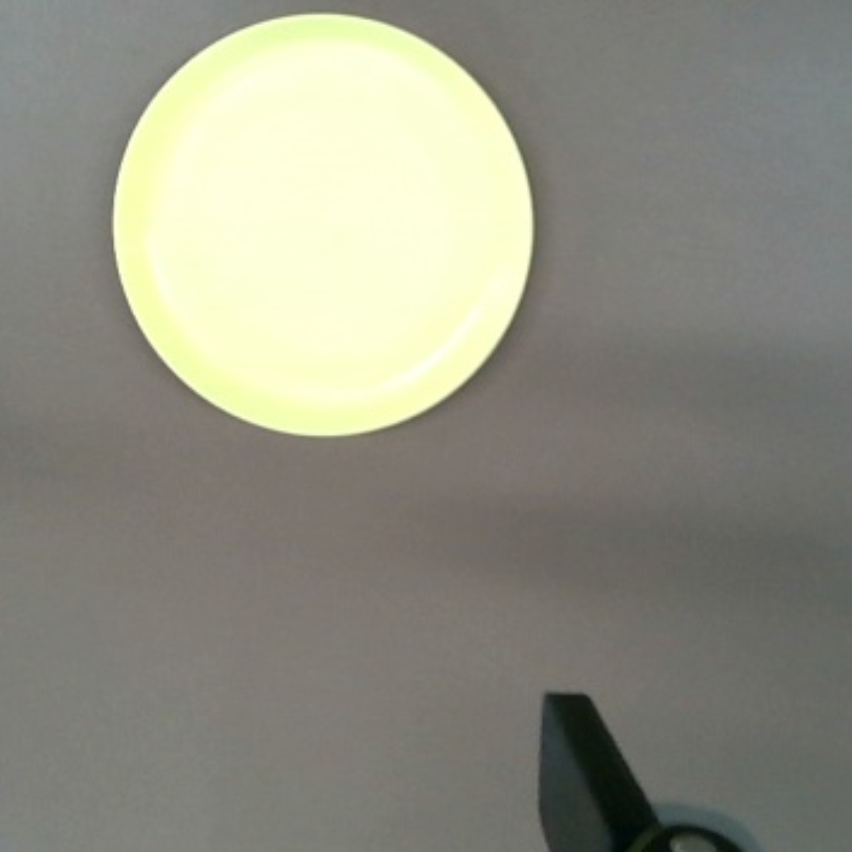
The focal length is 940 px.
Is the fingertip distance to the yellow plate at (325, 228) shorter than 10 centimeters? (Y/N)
N
